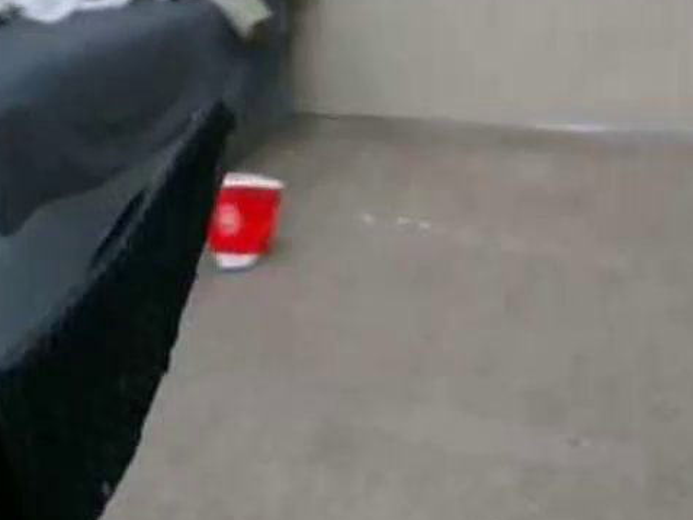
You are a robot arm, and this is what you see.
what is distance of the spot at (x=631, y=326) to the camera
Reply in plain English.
90.4 cm from the camera.

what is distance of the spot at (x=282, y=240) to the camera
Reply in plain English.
125.0 cm from the camera.

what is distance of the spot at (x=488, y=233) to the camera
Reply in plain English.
115.9 cm from the camera.

